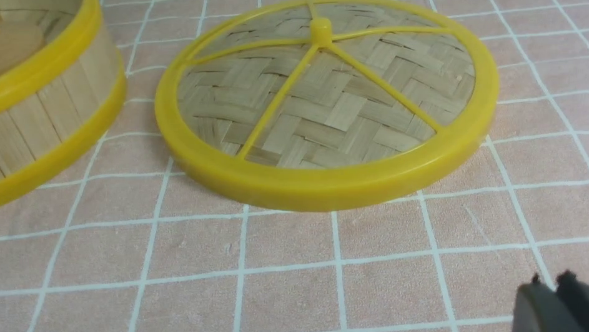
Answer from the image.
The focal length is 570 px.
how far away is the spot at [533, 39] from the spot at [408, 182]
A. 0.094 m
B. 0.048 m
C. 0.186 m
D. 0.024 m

C. 0.186 m

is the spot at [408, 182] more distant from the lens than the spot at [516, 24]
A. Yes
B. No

B. No

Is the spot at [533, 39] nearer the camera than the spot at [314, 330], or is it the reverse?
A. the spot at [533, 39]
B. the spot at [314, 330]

B. the spot at [314, 330]

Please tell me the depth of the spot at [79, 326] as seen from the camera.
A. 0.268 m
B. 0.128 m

A. 0.268 m

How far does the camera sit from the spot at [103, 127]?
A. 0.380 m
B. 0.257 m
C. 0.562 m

A. 0.380 m

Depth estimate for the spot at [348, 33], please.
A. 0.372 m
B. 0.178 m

A. 0.372 m

